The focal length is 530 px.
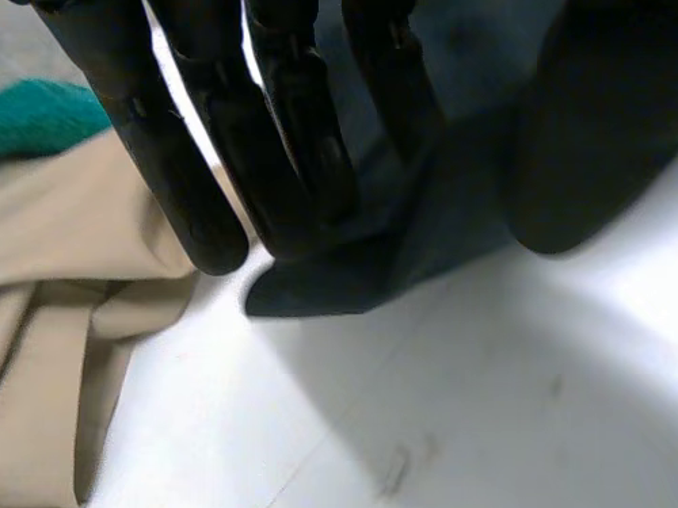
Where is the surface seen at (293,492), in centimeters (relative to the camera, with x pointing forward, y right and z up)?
(20.7, -1.8, -9.4)

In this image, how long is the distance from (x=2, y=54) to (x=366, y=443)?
55.3cm

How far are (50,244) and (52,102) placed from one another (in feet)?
0.29

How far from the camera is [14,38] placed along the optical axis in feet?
1.78

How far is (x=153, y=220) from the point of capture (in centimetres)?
25.4

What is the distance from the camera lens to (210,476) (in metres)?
0.23

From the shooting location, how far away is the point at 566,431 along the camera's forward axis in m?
0.17

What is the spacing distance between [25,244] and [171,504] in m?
0.13

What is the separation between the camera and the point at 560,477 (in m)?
0.17

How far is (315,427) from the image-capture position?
21.3 cm

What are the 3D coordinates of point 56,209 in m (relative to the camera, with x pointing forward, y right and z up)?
(0.251, -0.130, 0.021)

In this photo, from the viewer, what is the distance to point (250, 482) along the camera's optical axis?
218 mm

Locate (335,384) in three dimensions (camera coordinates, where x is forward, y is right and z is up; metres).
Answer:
(0.216, -0.001, -0.053)

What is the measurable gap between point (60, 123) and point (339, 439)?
219mm

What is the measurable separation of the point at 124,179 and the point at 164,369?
93 mm

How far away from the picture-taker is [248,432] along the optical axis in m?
0.23

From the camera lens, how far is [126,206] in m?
0.25
